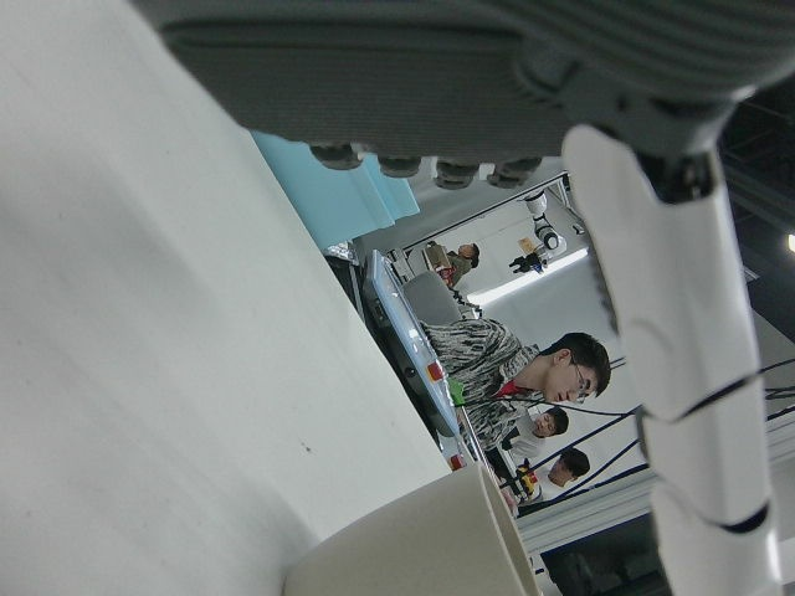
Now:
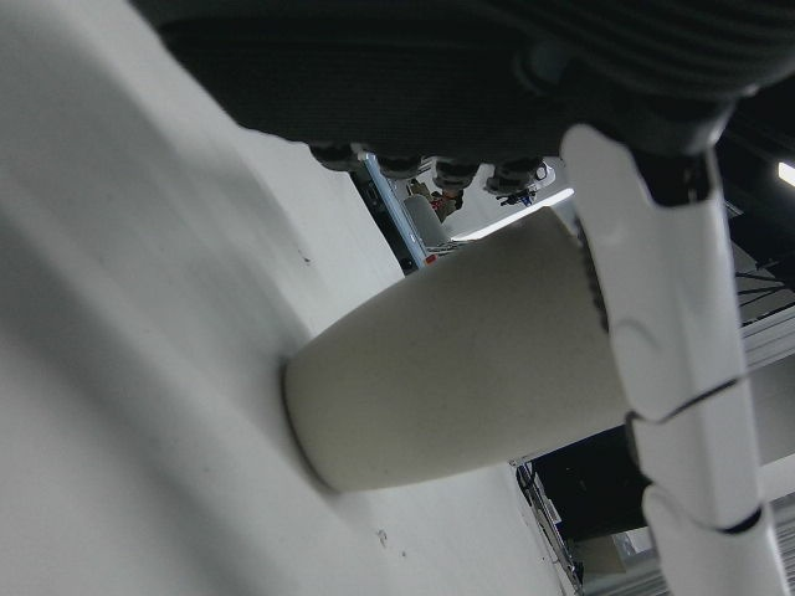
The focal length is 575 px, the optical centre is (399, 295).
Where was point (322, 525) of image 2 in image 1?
out of view
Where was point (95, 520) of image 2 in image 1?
out of view
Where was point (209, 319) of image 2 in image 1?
[229, 565]
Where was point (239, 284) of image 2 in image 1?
[251, 516]
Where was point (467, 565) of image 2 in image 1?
out of view
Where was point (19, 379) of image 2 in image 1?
out of view
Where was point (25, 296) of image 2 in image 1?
out of view
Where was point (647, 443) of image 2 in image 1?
on the gripper
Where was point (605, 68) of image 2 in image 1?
on the gripper
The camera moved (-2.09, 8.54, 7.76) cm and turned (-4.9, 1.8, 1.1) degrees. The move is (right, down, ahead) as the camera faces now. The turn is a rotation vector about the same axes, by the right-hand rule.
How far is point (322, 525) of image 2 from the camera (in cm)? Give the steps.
Same point in image 1: out of view, so can't triangulate
Estimated depth ≈ 17.9 cm
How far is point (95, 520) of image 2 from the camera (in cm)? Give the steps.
Same point in image 1: out of view, so can't triangulate
Estimated depth ≈ 9.7 cm
